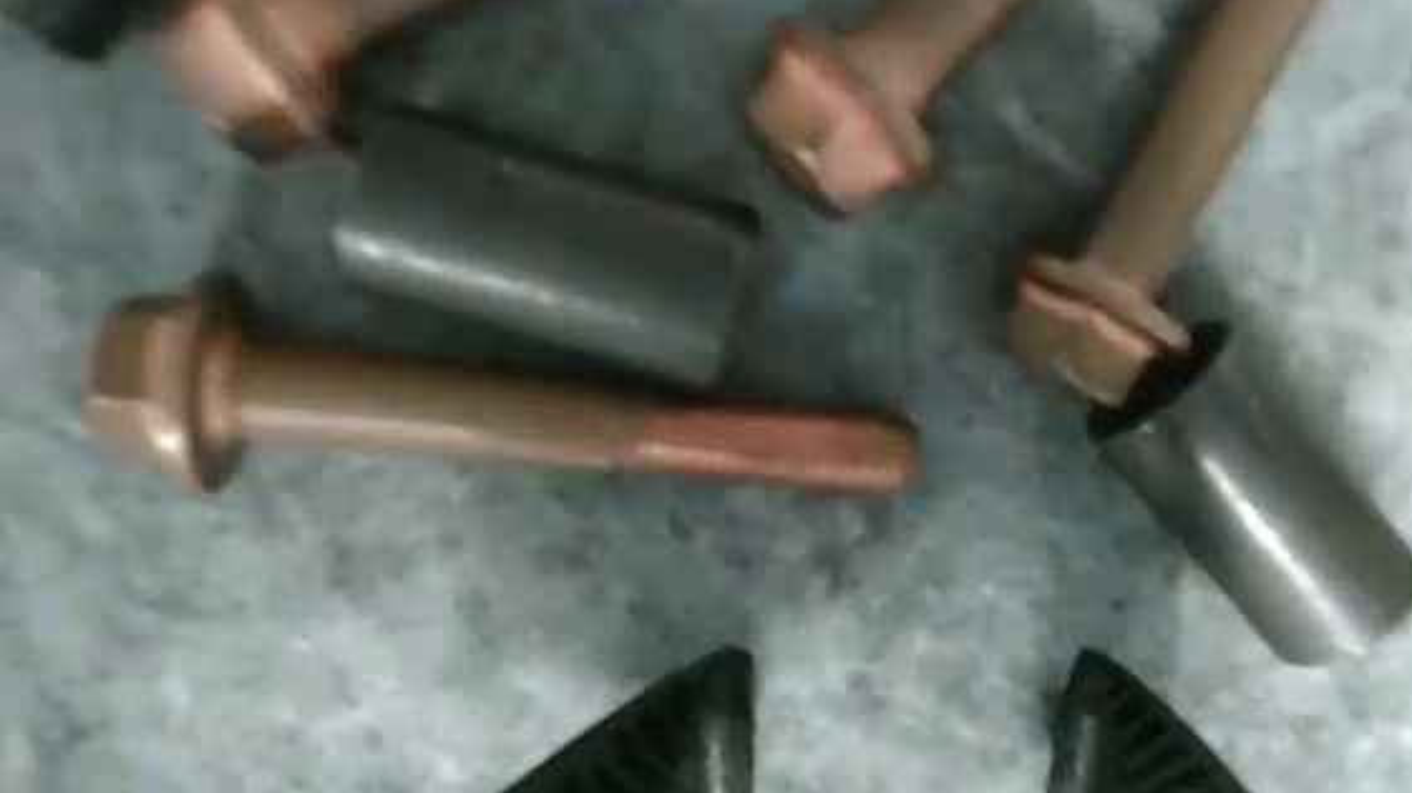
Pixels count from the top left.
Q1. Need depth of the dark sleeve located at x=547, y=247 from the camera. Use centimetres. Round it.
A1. 10cm

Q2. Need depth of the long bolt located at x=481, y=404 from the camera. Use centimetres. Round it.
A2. 11cm

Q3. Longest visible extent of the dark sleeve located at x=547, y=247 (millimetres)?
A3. 36mm

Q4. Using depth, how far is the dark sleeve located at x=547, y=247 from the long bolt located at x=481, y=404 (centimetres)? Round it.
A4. 2cm

